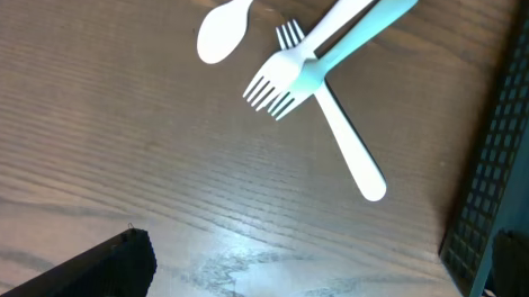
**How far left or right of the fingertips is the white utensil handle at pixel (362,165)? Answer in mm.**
37 millimetres right, approximately.

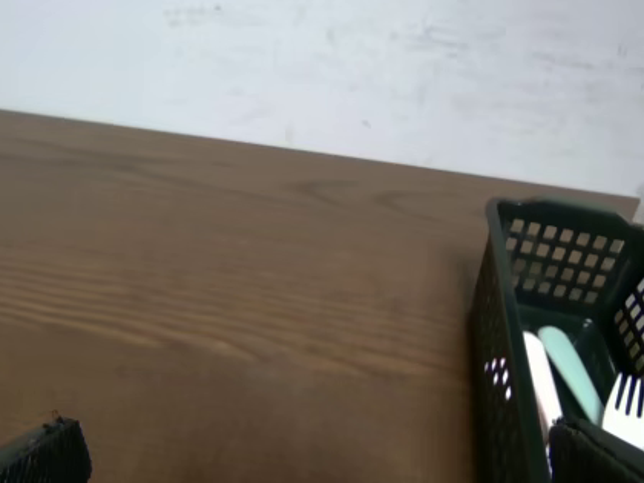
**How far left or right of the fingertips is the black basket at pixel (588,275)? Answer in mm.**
207 millimetres right, approximately.

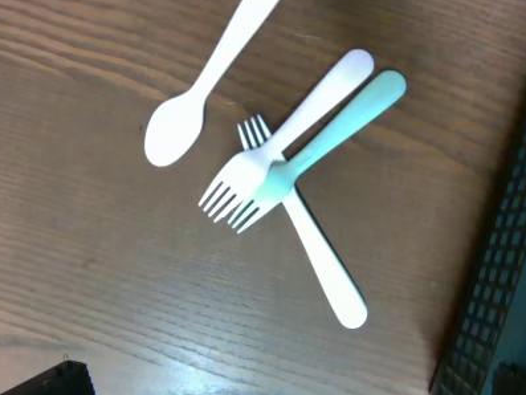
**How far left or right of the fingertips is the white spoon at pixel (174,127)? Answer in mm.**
78 millimetres left, approximately.

